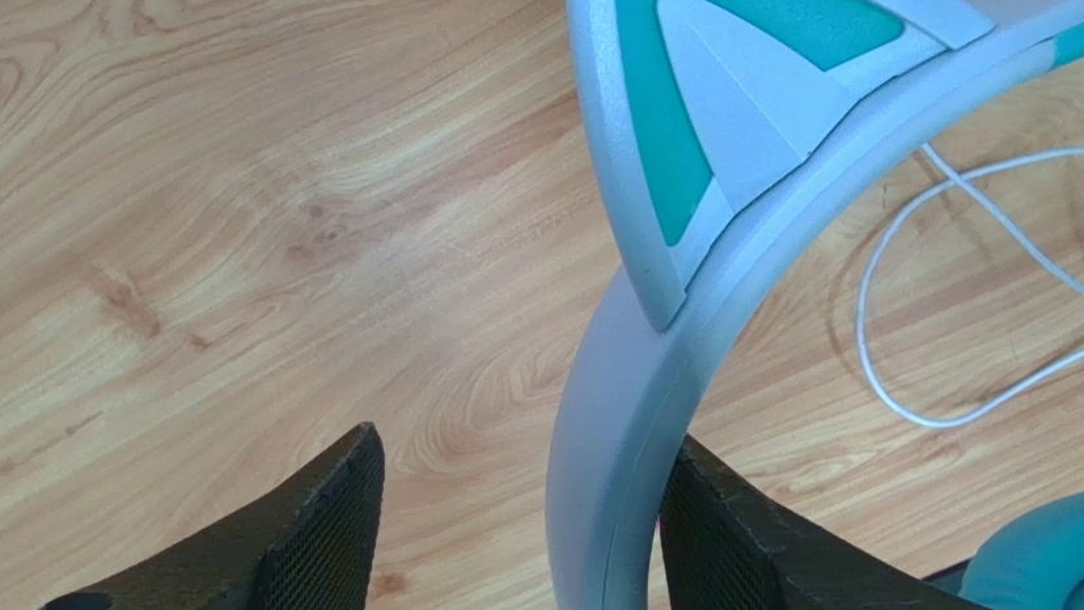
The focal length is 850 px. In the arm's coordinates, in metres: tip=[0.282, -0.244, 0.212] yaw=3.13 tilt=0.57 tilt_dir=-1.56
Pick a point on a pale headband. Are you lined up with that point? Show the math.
Pale headband: pixel (619, 504)
Spot straight below the gripper: (535, 229)
Error right in the image ≈ 0.015 m
Error up in the image ≈ 0.007 m (measured parallel to the ground, though from here the point appears below the landing spot)
Image right, in the arm's axes = (cos(yaw), sin(yaw)) = (cos(3.13), sin(3.13)) = (-1.000, 0.012)
Image up, in the arm's axes = (-sin(yaw), cos(yaw)) = (-0.012, -1.000)
Move = error right × image right + error up × image up = 0.015 × (-1.000, 0.012) + 0.007 × (-0.012, -1.000) = (-0.015, -0.007) m
Goal = tip + move = (0.282, -0.244) + (-0.015, -0.007) = (0.267, -0.251) m
Distance to move = √((-0.015)² + (-0.007)²) = 0.017 m
Lined up (within 0.02 m)? 0.017 < 0.02, so yes
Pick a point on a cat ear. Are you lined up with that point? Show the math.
Cat ear: pixel (698, 72)
Spot straight below the gripper: (535, 229)
Error right in the image ≈ 0.022 m
Error up in the image ≈ 0.062 m
Image right, in the arm's axes = (cos(yaw), sin(yaw)) = (cos(3.13), sin(3.13)) = (-1.000, 0.012)
Image up, in the arm's axes = (-sin(yaw), cos(yaw)) = (-0.012, -1.000)
Move = error right × image right + error up × image up = 0.022 × (-1.000, 0.012) + 0.062 × (-0.012, -1.000) = (-0.023, -0.062) m
Goal = tip + move = (0.282, -0.244) + (-0.023, -0.062) = (0.259, -0.306) m
Distance to move = √((-0.023)² + (-0.062)²) = 0.066 m
Lined up (within 0.02 m)? 0.066 ≥ 0.02, so no
